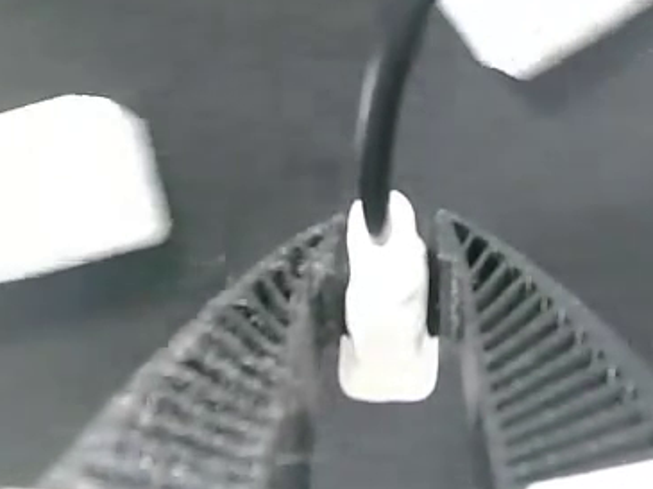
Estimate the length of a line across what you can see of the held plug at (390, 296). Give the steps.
True span: about 1.2 cm
Opposite edges: (346, 296), (426, 296)
Span in pixels = 426 - 346 = 80 px
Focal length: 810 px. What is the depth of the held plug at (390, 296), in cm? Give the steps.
Depth = focal length * true span / span in pixels = 810 * 1.2 / 80 = 12.2 cm
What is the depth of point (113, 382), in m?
0.168
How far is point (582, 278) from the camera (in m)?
0.175
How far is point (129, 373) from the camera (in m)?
0.168
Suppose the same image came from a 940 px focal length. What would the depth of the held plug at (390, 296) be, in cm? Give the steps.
Depth = focal length * true span / span in pixels = 940 * 1.2 / 80 = 14.1 cm
